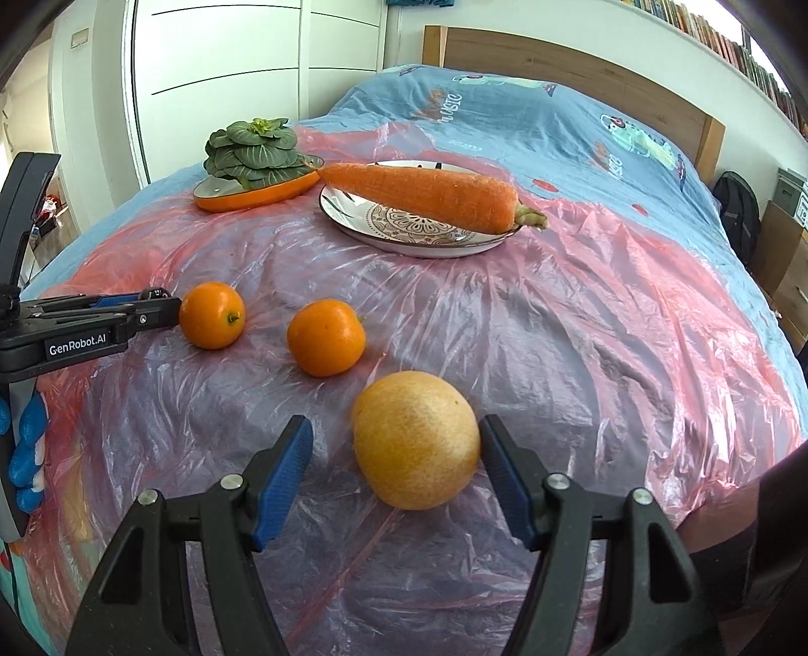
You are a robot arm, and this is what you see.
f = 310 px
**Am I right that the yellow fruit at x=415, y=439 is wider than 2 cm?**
yep

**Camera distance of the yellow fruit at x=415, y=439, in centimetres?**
Around 9 cm.

